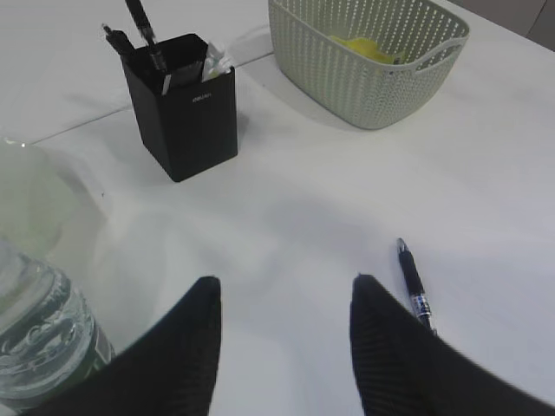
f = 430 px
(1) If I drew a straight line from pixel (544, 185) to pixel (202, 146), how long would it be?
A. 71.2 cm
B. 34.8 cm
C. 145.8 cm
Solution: B.
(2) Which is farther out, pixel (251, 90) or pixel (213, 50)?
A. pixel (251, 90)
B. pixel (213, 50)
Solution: A.
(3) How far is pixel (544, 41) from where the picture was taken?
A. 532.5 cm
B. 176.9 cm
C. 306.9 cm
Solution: B.
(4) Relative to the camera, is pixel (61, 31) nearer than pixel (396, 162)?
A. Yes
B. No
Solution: B.
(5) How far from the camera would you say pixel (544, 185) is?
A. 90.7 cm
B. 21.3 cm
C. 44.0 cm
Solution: C.
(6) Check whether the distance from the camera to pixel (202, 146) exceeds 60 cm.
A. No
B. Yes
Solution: A.
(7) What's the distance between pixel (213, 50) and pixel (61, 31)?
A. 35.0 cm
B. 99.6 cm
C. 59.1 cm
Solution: A.
